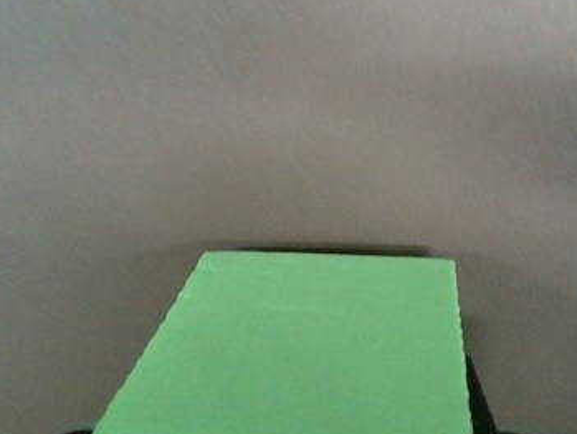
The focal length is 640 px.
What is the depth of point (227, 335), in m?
0.122
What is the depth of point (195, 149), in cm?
15.4
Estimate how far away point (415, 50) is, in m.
0.148
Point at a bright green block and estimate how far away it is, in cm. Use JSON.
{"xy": [291, 411], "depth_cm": 10.3}
